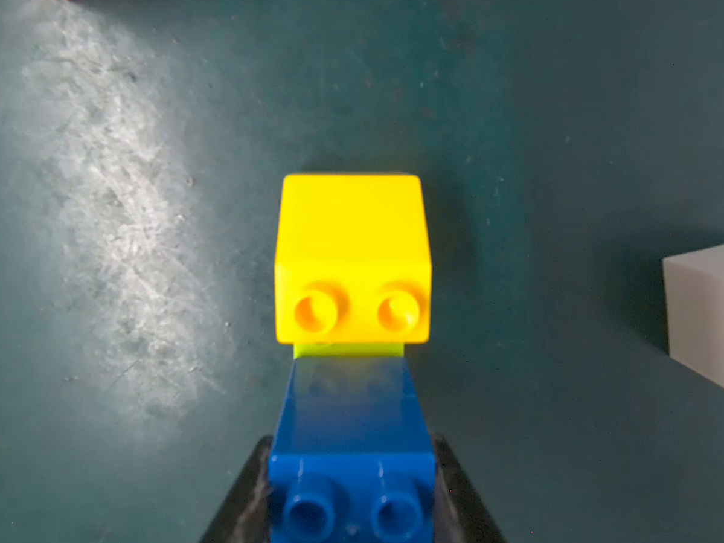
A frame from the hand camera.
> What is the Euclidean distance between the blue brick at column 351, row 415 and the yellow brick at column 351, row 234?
~37 millimetres
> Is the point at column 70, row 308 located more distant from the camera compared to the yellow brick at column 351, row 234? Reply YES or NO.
YES
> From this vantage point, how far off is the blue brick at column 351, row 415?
~90 millimetres
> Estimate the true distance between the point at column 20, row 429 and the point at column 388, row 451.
~118 millimetres
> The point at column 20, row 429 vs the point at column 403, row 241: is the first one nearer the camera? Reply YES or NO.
NO
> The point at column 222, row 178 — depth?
~115 millimetres
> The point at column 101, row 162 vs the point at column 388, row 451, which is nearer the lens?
the point at column 388, row 451
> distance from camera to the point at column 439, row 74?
~117 millimetres
